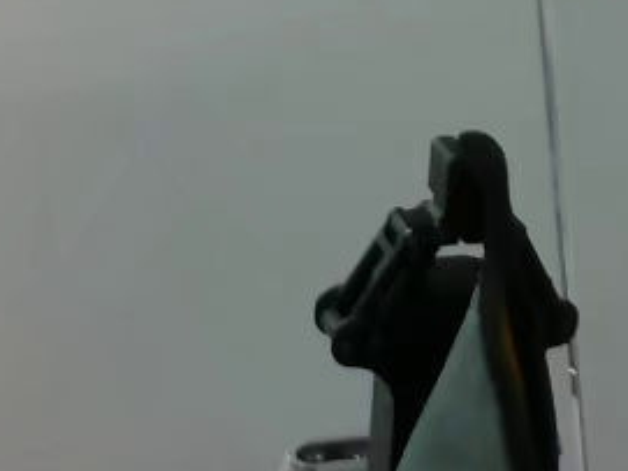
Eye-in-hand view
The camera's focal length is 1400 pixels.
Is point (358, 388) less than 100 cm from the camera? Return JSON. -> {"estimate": true}
